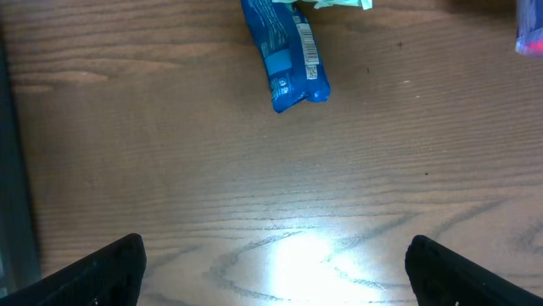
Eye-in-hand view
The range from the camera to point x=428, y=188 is 26.9 cm.
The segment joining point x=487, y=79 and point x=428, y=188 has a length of 11.7 cm.
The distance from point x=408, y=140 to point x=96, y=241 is 33.5 cm.
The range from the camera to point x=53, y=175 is 28.3 cm.
